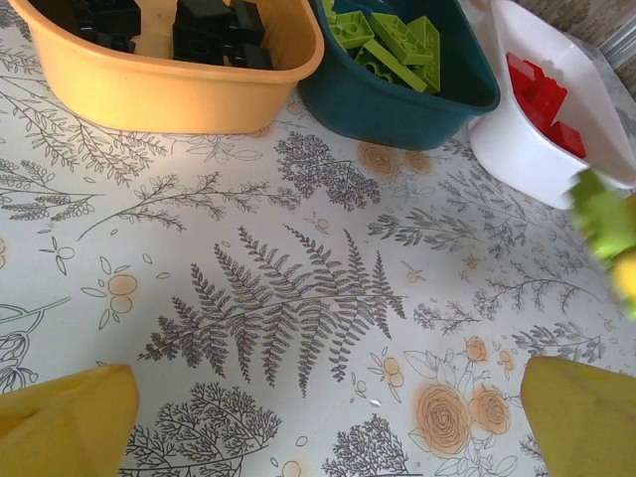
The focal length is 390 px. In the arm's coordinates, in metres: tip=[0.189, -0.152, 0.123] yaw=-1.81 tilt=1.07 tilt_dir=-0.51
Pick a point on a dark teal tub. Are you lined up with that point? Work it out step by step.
Dark teal tub: at (397, 99)
Going straight down, the gripper lands at: (224, 426)
Error right in the picture ≈ 0.080 m
Error up in the picture ≈ 0.201 m
Picture right, in the arm's axes = (cos(yaw), sin(yaw)) = (cos(-1.81), sin(-1.81)) = (-0.237, -0.972)
Picture up, in the arm's axes = (-sin(yaw), cos(yaw)) = (0.972, -0.237)
Move = error right · picture right + error up · picture up = 0.080 · (-0.237, -0.972) + 0.201 · (0.972, -0.237) = (0.176, -0.125) m
Target = tip + move = (0.189, -0.152) + (0.176, -0.125) = (0.365, -0.277) m
Distance to move = √(0.176² + (-0.125)²) = 0.216 m
Lined up (within 0.02 m)? 0.216 ≥ 0.02, so no
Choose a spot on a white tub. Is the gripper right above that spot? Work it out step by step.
White tub: at (527, 159)
Going straight down, the gripper lands at: (224, 426)
Error right in the picture ≈ 0.225 m
Error up in the picture ≈ 0.213 m
Picture right, in the arm's axes = (cos(yaw), sin(yaw)) = (cos(-1.81), sin(-1.81)) = (-0.237, -0.972)
Picture up, in the arm's axes = (-sin(yaw), cos(yaw)) = (0.972, -0.237)
Move = error right · picture right + error up · picture up = 0.225 · (-0.237, -0.972) + 0.213 · (0.972, -0.237) = (0.154, -0.269) m
Target = tip + move = (0.189, -0.152) + (0.154, -0.269) = (0.343, -0.421) m
Distance to move = √(0.154² + (-0.269)²) = 0.310 m
Lined up (within 0.02 m)? 0.310 ≥ 0.02, so no
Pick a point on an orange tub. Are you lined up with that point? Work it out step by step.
Orange tub: at (169, 94)
Going straight down, the gripper lands at: (224, 426)
Error right in the picture ≈ -0.058 m
Error up in the picture ≈ 0.146 m
Picture right, in the arm's axes = (cos(yaw), sin(yaw)) = (cos(-1.81), sin(-1.81)) = (-0.237, -0.972)
Picture up, in the arm's axes = (-sin(yaw), cos(yaw)) = (0.972, -0.237)
Move = error right · picture right + error up · picture up = -0.058 · (-0.237, -0.972) + 0.146 · (0.972, -0.237) = (0.156, 0.022) m
Target = tip + move = (0.189, -0.152) + (0.156, 0.022) = (0.345, -0.130) m
Distance to move = √(0.156² + 0.022²) = 0.158 m
Lined up (within 0.02 m)? 0.158 ≥ 0.02, so no
